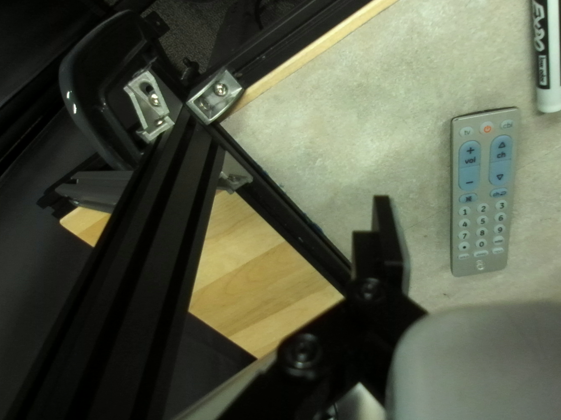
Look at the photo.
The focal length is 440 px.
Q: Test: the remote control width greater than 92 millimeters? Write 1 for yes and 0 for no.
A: 0
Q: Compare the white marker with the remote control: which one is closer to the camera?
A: It's the white marker.
